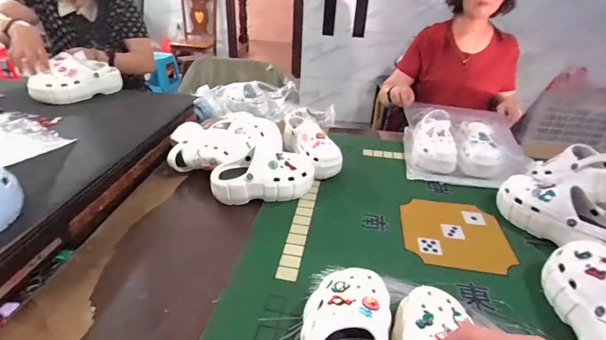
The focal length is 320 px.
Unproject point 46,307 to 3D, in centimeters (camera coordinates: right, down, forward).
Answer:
(-42.0, 22.6, 52.9)

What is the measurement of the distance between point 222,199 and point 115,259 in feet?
0.791

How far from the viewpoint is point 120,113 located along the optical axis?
43.37 inches

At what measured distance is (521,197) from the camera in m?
0.702

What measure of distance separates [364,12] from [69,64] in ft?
6.580

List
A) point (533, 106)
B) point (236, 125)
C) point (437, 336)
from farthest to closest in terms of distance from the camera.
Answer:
point (533, 106), point (236, 125), point (437, 336)

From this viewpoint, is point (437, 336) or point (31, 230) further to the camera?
point (31, 230)

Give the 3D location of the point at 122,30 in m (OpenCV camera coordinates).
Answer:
(-0.714, -0.554, 1.280)

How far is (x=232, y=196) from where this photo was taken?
0.751 metres

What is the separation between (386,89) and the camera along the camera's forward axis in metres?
1.354

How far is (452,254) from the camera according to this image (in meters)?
0.697

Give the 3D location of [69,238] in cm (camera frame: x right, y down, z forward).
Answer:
(-44.8, 13.2, 62.0)

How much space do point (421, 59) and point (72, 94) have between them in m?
1.224

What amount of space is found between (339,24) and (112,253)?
2303 millimetres

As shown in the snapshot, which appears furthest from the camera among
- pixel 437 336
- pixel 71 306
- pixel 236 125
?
pixel 236 125

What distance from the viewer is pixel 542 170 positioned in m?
0.798

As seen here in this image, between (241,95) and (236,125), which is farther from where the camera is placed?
(241,95)

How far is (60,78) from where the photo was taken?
0.959 metres

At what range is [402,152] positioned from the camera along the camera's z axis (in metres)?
1.005

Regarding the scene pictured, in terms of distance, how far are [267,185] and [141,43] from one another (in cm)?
100.0

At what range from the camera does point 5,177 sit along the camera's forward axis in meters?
0.535

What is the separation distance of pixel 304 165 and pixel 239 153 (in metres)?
0.167

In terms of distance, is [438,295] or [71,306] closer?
[438,295]
